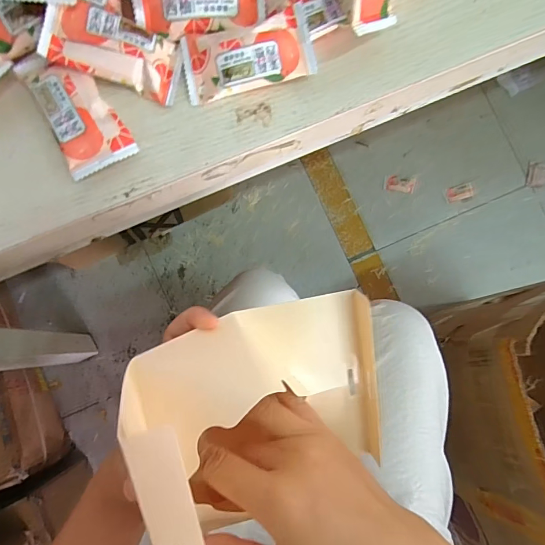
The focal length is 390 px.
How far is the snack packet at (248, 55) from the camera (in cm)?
22.9
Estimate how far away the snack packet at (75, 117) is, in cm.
22.4
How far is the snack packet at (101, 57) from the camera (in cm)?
22.0
